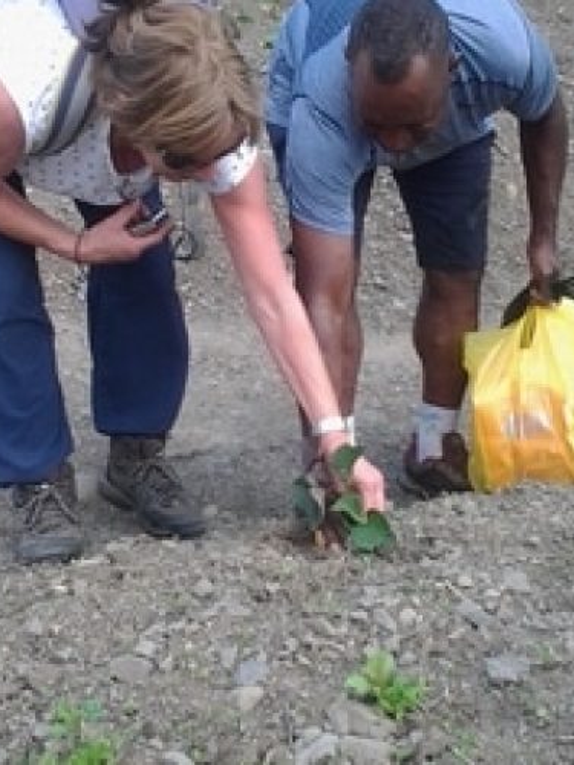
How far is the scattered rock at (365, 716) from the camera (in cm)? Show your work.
Endpoints: (325, 714), (394, 724)
Physical size ≈ 11.5 cm
Apparent size = sqrt((394 - 325)^2 + (724 - 714)^2) = 70 px
Focal length ≈ 1750 px
Depth = focal length * physical size / apparent size = 1750 * 11.5 / 70 = 287.5 cm
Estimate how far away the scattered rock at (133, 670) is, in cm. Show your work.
Endpoints: (109, 668), (151, 668)
Physical size ≈ 7.2 cm
Apparent size = 151 - 109 = 42 px
Depth = focal length * physical size / apparent size = 1750 * 7.2 / 42 = 300.0 cm
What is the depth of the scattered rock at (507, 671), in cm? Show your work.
Endpoints: (484, 668), (529, 668)
Physical size ≈ 7.8 cm
Apparent size = 529 - 484 = 45 px
Depth = focal length * physical size / apparent size = 1750 * 7.8 / 45 = 303.3 cm
